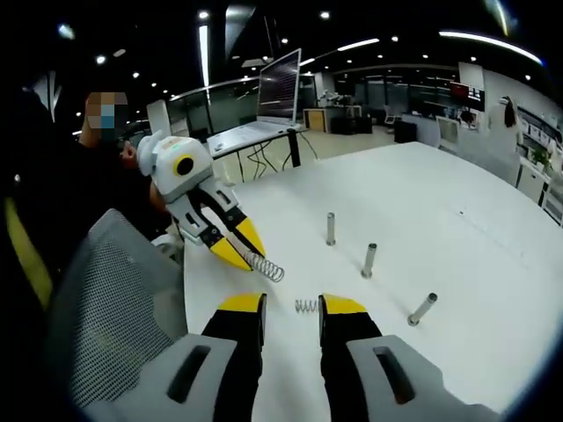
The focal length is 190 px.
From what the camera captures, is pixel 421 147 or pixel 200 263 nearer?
pixel 200 263

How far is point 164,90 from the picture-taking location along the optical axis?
12.228 feet

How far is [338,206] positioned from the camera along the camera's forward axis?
0.40 metres

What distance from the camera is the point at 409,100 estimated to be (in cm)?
323.6

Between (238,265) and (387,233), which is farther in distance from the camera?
(387,233)

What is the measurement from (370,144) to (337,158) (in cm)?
345.4

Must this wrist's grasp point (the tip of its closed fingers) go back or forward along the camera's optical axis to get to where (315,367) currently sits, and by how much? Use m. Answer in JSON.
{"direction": "forward", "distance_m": 0.023}

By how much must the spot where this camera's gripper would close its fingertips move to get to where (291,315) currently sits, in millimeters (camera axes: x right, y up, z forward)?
(0, -64, 85)

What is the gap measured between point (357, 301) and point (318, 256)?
9.9 cm

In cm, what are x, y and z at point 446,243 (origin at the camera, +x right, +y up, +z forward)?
(29.3, -5.3, 25.1)

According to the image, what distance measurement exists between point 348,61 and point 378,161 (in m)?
5.60

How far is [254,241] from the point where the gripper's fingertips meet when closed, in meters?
0.10

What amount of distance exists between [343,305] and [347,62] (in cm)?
614.9

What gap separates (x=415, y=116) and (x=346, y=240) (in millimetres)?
4787

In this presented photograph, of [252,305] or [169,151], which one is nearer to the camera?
[252,305]

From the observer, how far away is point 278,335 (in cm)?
18.9

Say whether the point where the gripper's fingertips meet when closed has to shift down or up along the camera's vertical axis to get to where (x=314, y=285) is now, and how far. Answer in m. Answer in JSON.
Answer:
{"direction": "down", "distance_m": 0.036}

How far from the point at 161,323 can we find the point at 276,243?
9.35 inches

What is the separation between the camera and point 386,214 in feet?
1.16

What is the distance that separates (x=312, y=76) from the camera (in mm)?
4443

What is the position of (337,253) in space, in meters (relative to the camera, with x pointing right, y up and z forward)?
(0.078, -0.062, 0.287)

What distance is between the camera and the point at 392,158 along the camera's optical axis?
2.062 feet

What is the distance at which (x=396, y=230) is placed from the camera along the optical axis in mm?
306

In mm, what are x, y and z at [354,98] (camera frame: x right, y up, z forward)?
(1897, 3316, 4326)

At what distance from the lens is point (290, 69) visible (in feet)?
1.39

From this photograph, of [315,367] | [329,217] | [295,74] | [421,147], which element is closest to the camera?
[315,367]

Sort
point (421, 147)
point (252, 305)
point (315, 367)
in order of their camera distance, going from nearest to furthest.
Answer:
point (252, 305), point (315, 367), point (421, 147)
